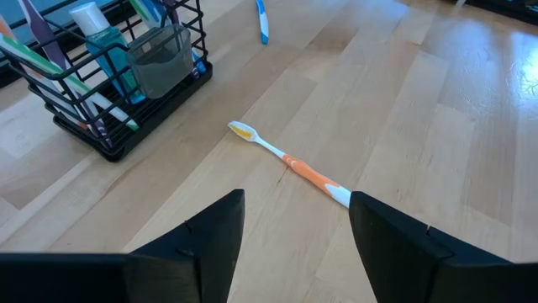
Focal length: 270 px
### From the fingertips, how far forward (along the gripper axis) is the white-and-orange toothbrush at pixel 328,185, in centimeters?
Estimated 13.5 cm.

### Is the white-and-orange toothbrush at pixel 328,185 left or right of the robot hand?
From what I can see, right.

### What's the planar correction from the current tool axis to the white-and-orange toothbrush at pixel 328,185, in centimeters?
It's 4.3 cm to the right and 6.0 cm down in the gripper's frame.

